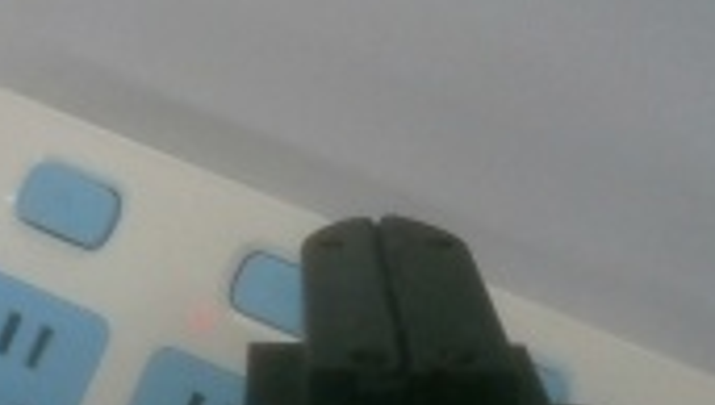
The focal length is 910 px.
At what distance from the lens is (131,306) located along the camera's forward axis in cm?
15.7

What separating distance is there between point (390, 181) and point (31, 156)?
0.239 ft

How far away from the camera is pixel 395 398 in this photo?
0.08 m

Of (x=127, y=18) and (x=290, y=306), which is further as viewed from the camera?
(x=127, y=18)

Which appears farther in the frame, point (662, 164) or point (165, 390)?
point (662, 164)

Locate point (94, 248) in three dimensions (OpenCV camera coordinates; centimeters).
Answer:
(-4.7, 0.8, 15.9)

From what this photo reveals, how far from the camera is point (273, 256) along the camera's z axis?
0.16 meters

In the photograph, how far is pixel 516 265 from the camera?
190 millimetres

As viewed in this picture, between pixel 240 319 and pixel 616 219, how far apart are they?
0.08 m

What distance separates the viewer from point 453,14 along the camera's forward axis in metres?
0.20

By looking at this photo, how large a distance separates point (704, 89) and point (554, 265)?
0.164 feet

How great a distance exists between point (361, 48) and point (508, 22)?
0.03 m

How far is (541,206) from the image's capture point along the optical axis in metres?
0.19

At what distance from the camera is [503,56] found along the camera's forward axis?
198mm

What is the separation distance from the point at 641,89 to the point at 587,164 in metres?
0.02

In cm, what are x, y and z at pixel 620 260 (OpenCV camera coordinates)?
(5.4, 1.2, 19.1)

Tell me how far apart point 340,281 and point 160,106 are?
0.11 meters

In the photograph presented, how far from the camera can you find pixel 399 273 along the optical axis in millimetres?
103

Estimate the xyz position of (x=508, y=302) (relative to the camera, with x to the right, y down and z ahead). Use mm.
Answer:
(26, 17, 159)

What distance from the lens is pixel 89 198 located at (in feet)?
0.52
